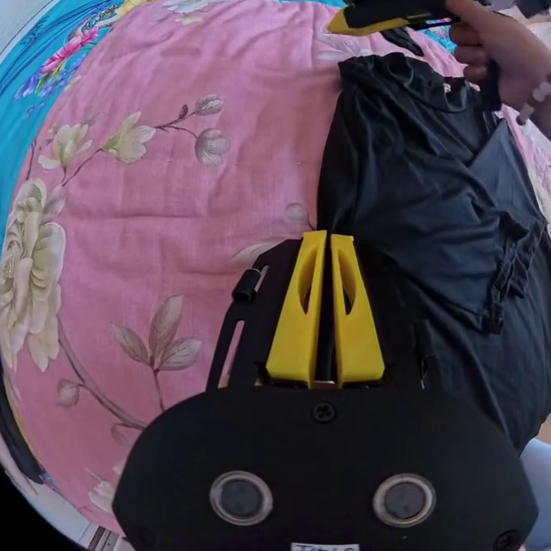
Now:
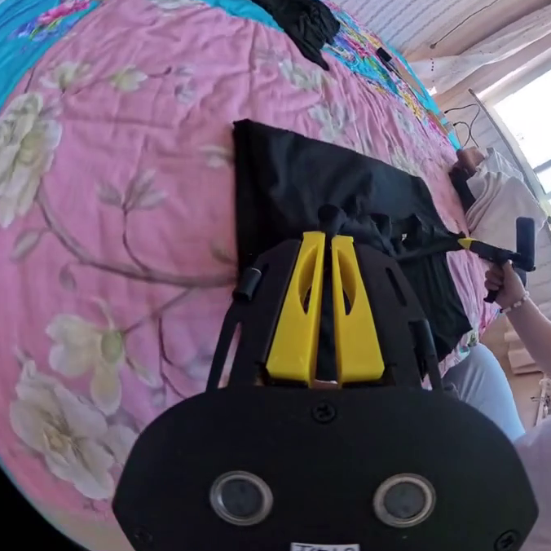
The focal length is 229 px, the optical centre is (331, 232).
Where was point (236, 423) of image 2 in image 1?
on the gripper
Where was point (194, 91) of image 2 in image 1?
[226, 139]
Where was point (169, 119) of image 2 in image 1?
[190, 200]
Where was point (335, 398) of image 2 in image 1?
on the gripper
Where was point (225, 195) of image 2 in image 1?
hidden
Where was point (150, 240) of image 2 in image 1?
hidden
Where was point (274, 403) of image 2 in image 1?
on the gripper
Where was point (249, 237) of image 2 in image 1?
hidden
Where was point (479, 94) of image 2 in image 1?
out of view
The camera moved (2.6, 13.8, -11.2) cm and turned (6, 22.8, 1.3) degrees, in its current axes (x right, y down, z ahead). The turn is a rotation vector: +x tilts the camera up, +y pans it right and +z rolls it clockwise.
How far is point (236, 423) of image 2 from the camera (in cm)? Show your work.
In image 1: it moves with the camera, so can't triangulate
Depth by eye ≈ 4.1 cm
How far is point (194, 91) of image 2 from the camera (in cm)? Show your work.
In image 1: (226, 139)
Lens distortion: too large to triangulate
Depth by eye ≈ 26.6 cm
